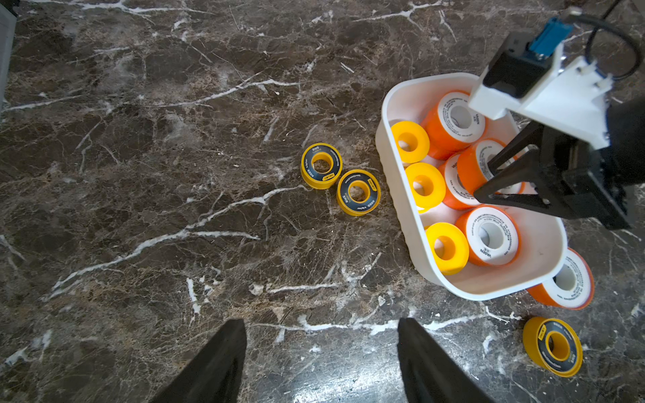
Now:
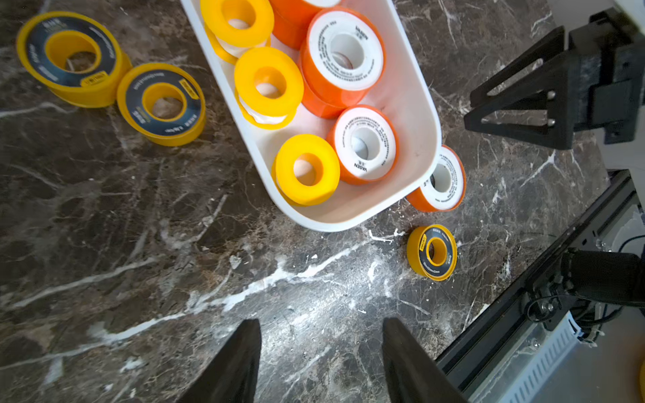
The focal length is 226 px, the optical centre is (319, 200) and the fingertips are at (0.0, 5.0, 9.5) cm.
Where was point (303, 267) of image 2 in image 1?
[428, 321]
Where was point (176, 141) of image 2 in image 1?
[359, 214]
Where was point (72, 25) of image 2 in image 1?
[323, 149]
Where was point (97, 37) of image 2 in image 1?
[333, 155]
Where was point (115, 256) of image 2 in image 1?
[317, 276]
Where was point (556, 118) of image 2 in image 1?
out of view
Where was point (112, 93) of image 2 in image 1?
[332, 183]
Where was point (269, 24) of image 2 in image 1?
[426, 149]
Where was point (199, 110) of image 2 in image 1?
[376, 198]
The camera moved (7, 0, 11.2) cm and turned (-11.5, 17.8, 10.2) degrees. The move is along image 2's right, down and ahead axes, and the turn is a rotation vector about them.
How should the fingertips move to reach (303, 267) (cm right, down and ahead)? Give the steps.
Same point in image 1: (428, 321)
Lens distortion: small
Corrected for the turn = (428, 321) rotated by (11.5, -17.8, -10.2) degrees = (359, 248)
Disparity in x = 359 - 303 = 56 px
Pixels from centre = 359 - 319 = 40 px
Depth = (focal length * move right - pixels from centre * move ahead) / disparity = (226 * 7 - 40 * 11.2) / 56 = (1582 - 448) / 56 = 1134 / 56 = 20.2 cm
Right of the camera: about -1.5 cm
Down from the camera: about 5.6 cm
Offset = (right, down, depth) - fingertips = (-1.5, 5.6, 20.2) - (0.0, 5.0, 9.5) = (-1.5, 0.6, 10.7) cm
Between the fingers? no
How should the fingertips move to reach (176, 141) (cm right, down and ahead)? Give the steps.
Same point in image 1: (359, 214)
Lens distortion: small
Corrected for the turn = (359, 214) rotated by (11.5, -17.8, -10.2) degrees = (286, 167)
Disparity in x = 286 - 176 = 110 px
Pixels from centre = 286 - 319 = -33 px
Depth = (focal length * move right - pixels from centre * move ahead) / disparity = (226 * 7 - (-33) * 11.2) / 110 = (1582 - (-369.6)) / 110 = 1951.6 / 110 = 17.7 cm
Right of the camera: about -11.2 cm
Down from the camera: about -4.4 cm
Offset = (right, down, depth) - fingertips = (-11.2, -4.4, 17.7) - (0.0, 5.0, 9.5) = (-11.2, -9.4, 8.2) cm
Between the fingers? no
